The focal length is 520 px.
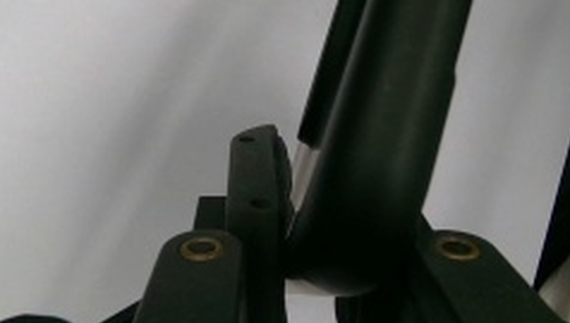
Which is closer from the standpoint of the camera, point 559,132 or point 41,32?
point 41,32

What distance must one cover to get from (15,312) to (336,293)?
167 millimetres

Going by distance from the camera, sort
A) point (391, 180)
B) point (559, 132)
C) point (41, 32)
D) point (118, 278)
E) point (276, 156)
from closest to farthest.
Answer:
point (391, 180) < point (276, 156) < point (118, 278) < point (41, 32) < point (559, 132)

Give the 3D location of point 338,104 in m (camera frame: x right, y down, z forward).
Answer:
(0.008, -0.009, 0.079)

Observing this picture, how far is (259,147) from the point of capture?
0.119 meters

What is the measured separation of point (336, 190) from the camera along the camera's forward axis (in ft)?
0.250

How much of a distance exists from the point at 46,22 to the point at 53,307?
0.128 meters

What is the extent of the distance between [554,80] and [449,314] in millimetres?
242

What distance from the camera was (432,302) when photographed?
0.072 metres

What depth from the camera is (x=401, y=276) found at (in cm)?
8.3

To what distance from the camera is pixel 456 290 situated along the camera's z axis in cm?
6.8

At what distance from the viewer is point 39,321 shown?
0.064 m

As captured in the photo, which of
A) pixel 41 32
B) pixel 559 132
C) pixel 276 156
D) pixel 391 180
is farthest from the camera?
pixel 559 132

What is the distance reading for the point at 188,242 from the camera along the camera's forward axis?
7.8 cm

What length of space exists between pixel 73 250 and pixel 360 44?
17.2cm

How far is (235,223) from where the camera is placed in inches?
3.46

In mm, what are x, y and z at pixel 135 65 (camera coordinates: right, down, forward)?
(-69, -44, 237)

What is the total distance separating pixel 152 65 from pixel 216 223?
16.2cm

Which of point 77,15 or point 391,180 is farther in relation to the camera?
point 77,15

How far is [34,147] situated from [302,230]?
178 mm

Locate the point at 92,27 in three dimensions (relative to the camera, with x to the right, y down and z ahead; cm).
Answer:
(-8.9, -6.2, 23.9)

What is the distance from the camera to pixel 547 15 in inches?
11.04

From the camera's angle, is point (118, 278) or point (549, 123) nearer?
point (118, 278)
